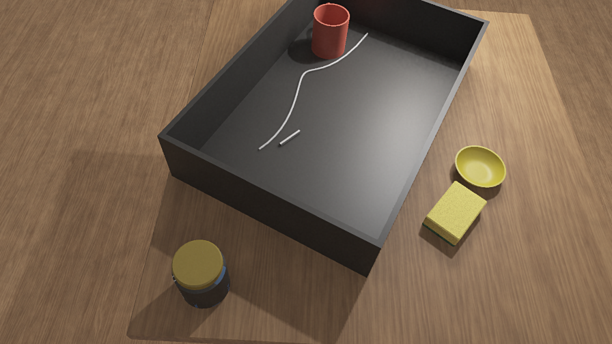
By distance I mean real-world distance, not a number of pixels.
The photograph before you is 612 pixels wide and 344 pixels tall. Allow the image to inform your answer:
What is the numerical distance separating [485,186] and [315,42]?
0.48 metres

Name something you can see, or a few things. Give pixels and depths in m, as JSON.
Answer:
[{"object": "sponge", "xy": [454, 213], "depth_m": 0.763}, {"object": "jar", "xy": [201, 274], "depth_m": 0.610}, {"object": "mug", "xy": [327, 35], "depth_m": 0.951}]

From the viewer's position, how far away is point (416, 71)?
3.282 feet

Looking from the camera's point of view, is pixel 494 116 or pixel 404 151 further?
pixel 494 116

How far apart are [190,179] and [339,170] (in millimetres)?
277

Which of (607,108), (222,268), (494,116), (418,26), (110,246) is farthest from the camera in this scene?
(607,108)

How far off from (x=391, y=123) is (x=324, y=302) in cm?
40.4

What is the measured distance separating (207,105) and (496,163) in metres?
0.56

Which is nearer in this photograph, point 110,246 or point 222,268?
point 222,268

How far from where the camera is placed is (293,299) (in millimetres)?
695

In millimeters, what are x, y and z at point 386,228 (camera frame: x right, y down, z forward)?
(118, 83, 640)

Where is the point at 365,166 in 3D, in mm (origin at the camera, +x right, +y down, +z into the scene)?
(114, -10, 843)

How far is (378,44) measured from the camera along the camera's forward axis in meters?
1.04

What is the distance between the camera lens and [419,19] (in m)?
0.99

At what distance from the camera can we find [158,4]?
2.40 metres

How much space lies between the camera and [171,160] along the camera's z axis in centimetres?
75.9

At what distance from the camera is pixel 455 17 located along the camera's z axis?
3.110ft

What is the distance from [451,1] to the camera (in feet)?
8.41
